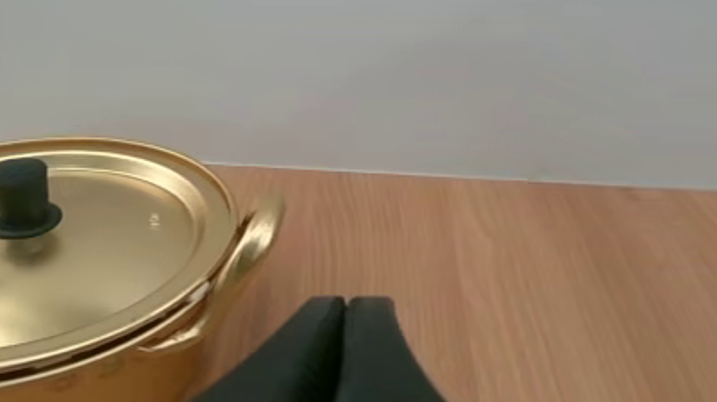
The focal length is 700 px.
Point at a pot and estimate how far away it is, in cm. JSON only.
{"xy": [38, 286], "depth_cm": 24.7}
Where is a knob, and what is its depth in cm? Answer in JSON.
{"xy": [22, 209], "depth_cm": 26.6}
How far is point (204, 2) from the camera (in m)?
0.44
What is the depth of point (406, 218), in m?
0.45
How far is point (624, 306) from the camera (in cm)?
38.7
